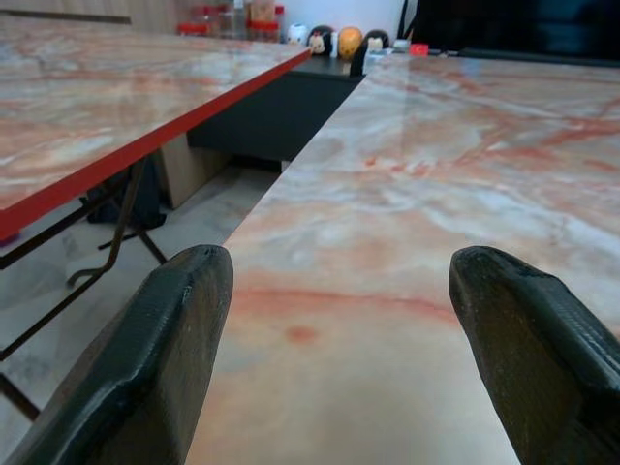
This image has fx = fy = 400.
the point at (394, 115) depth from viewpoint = 0.438 m
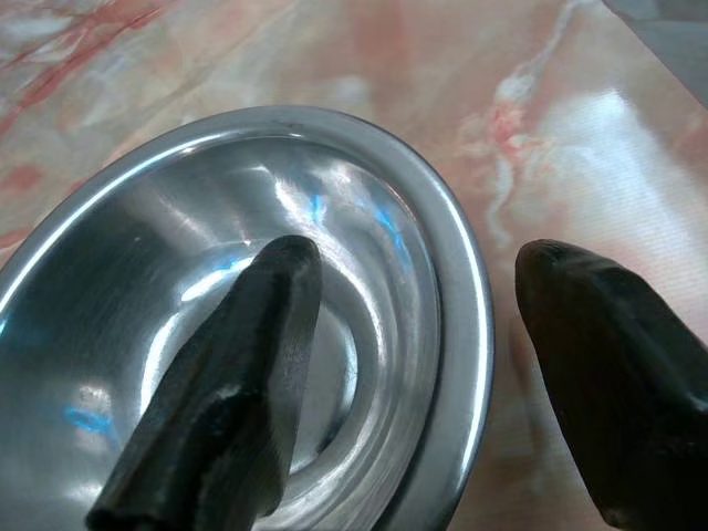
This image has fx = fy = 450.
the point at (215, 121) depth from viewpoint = 0.125 m
